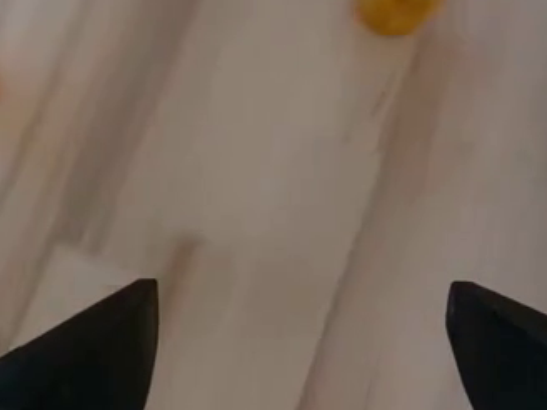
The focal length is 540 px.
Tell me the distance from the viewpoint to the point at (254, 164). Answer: 0.265 meters.
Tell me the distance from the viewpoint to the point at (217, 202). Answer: 0.262 meters.
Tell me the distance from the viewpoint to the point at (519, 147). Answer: 0.278 meters.
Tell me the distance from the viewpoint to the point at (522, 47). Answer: 0.282 meters.
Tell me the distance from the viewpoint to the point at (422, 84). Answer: 0.276 meters.
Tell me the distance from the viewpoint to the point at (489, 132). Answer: 0.277 meters.
